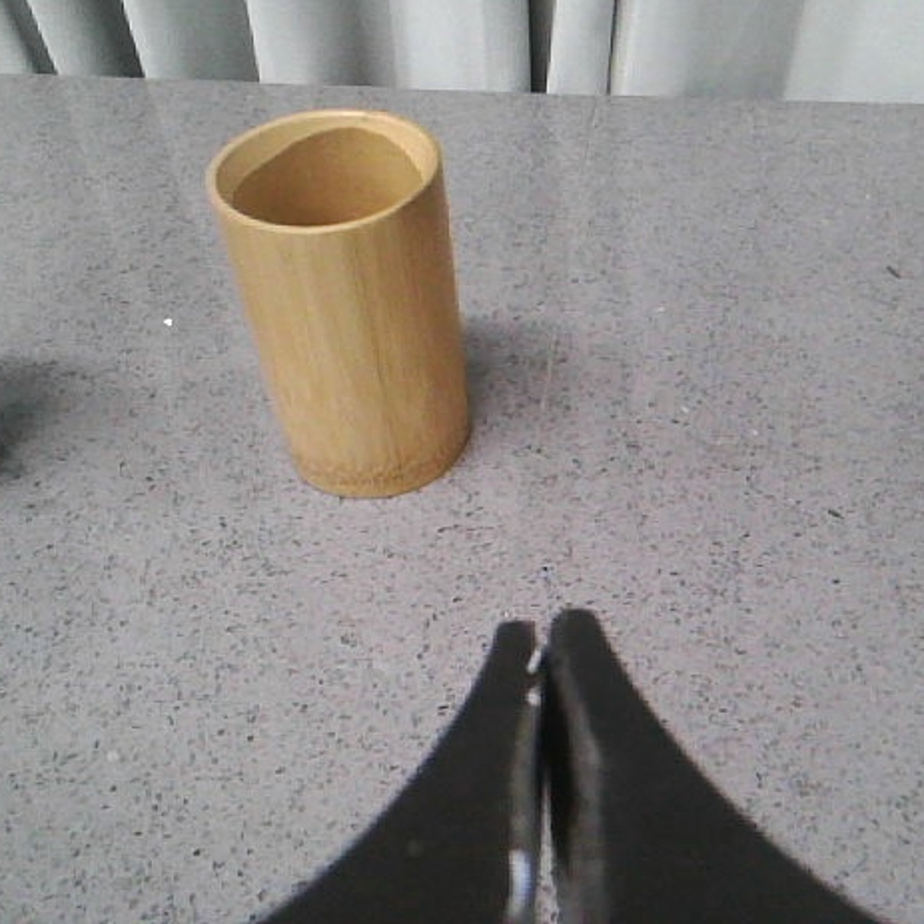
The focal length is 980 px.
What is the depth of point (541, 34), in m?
0.648
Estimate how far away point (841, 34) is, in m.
0.636
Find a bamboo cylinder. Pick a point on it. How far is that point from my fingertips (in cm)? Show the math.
Where the fingertips would meet: pixel (565, 691), depth ≈ 11.7 cm
Bamboo cylinder: pixel (328, 196), depth ≈ 37.6 cm
Forward = object depth - fingertip depth = 37.6 - 11.7 = 25.9 cm
Right of the fingertips ≈ -8.4 cm
Down from the fingertips ≈ -11.8 cm
Distance = sqrt(forward^2 + right^2 + down^2) = sqrt(25.9^2 + (-8.4)^2 + (-11.8)^2) = 29.7 cm
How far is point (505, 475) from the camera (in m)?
0.401
